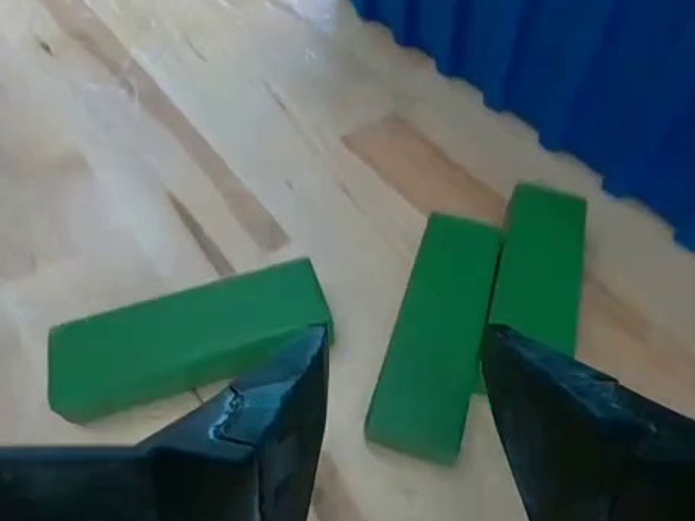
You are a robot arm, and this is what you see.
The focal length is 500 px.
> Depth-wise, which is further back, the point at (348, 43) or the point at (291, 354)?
point at (348, 43)
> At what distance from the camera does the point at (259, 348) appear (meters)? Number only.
0.140
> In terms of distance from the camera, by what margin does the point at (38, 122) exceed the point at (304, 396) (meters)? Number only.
0.130
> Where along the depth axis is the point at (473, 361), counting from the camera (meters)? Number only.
0.137
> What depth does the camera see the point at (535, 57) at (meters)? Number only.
0.172
